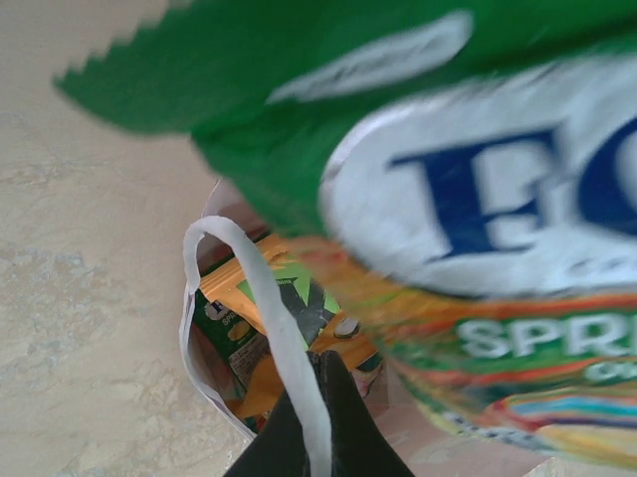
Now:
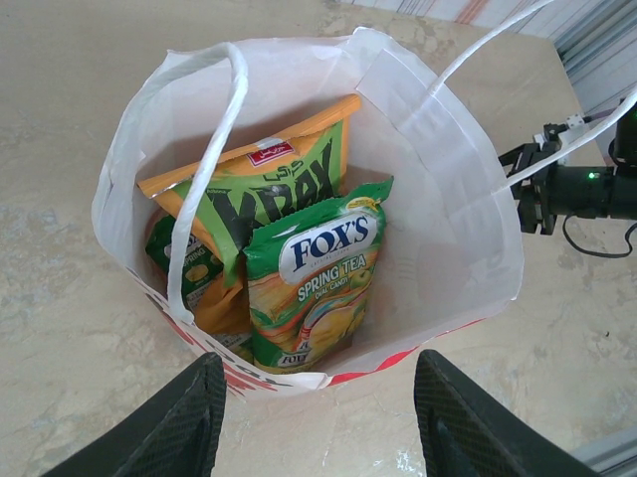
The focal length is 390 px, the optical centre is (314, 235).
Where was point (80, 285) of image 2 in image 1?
[105, 332]
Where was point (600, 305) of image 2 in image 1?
out of view
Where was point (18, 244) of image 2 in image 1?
[45, 289]
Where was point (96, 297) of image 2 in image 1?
[120, 344]
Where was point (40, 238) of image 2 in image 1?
[67, 281]
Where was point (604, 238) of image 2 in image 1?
out of view
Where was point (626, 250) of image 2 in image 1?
out of view
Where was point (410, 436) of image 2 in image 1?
out of view
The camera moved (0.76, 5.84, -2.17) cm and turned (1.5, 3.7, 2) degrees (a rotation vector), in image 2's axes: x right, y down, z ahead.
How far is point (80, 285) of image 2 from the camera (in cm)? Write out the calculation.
Same point in image 1: (105, 332)
Lens distortion: small
Without the rotation = (105, 332) rotated by (-1.5, -3.7, -2) degrees = (74, 355)
Parallax in y = 355 - 285 = 70 px
Pixels from centre = 355 - 235 = 120 px
Depth = (focal length * move down - pixels from centre * move ahead) / parallax = (390 * 5.84 - 120 * (-2.17)) / 70 = (2277.6 - (-260.4)) / 70 = 2538 / 70 = 36.3 cm
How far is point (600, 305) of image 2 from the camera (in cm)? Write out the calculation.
Same point in image 1: out of view, so can't triangulate
Depth by eye ≈ 59.5 cm
